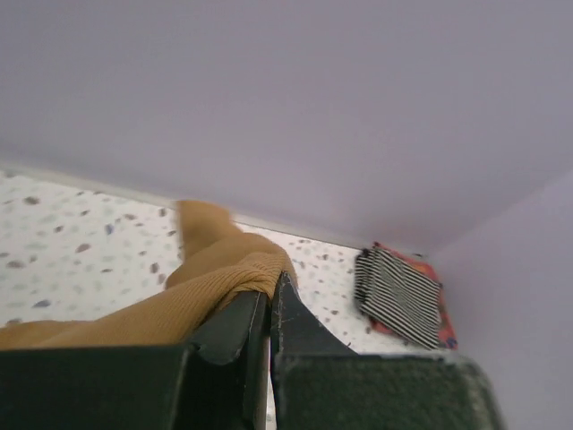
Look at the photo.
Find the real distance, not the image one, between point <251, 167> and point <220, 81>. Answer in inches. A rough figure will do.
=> Close to 8 in.
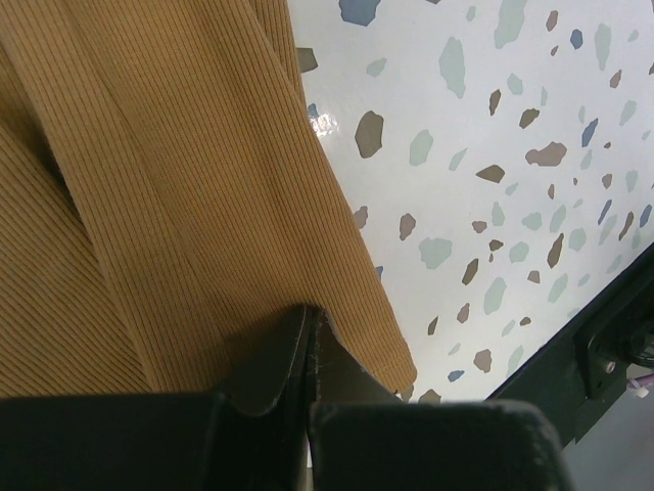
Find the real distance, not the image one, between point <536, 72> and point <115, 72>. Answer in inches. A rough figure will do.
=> Close to 7 in.
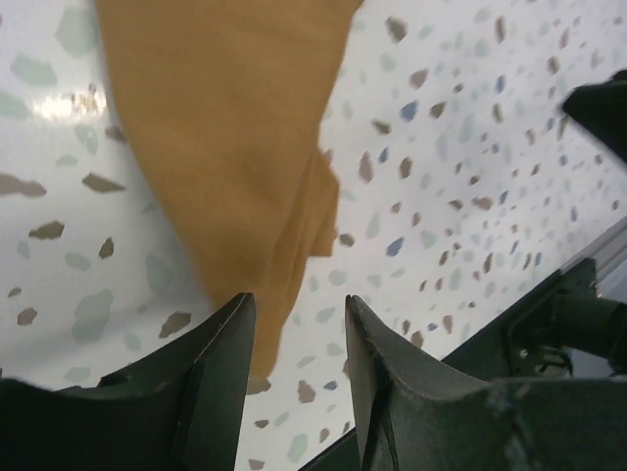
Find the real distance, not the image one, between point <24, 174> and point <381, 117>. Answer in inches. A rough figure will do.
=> Close to 8 in.
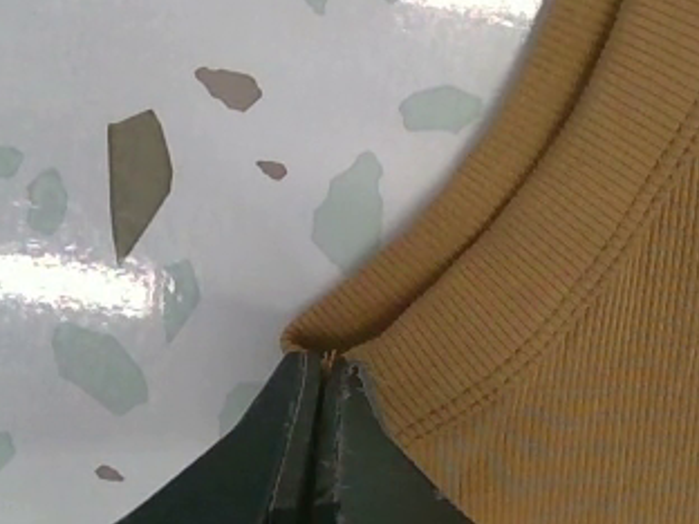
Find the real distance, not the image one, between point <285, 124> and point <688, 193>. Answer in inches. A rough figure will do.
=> Close to 3 in.
